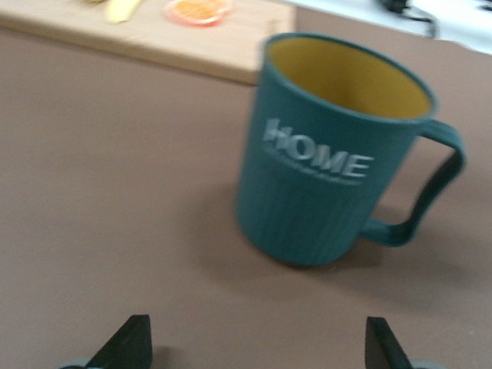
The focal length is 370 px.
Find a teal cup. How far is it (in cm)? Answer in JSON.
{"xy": [341, 112], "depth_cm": 13.5}
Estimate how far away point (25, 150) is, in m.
0.216
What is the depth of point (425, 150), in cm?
32.2
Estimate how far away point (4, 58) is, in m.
0.283
